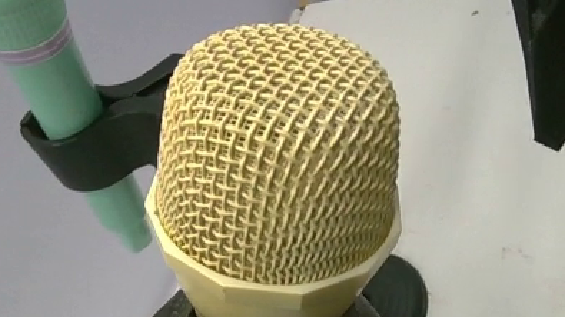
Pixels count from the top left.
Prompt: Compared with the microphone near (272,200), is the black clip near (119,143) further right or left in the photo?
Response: left

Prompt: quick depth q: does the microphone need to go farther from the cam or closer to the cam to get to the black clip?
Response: farther

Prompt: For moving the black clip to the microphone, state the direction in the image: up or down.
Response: down

